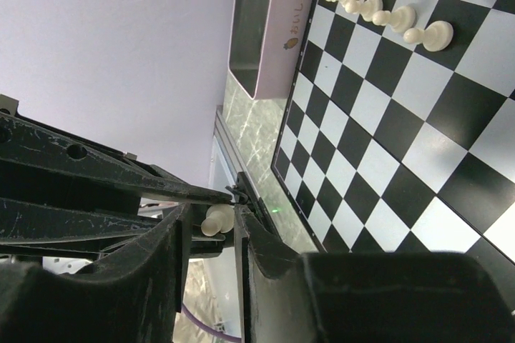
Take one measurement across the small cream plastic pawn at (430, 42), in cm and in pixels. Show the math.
Real size ≈ 1.4 cm
Endpoints: (426, 28), (433, 51)
Size in pixels = √((433 - 426)² + (51 - 28)²) = 24 px
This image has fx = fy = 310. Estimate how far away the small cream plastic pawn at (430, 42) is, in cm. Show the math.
Distance from the camera = focal length · real size / size in pixels = 310 · 1.4 / 24 = 18.1 cm
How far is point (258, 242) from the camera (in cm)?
9.0
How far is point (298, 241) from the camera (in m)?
0.394
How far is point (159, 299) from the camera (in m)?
0.076
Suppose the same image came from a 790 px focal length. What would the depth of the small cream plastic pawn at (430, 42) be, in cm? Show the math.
Distance from the camera = focal length · real size / size in pixels = 790 · 1.4 / 24 = 46.1 cm
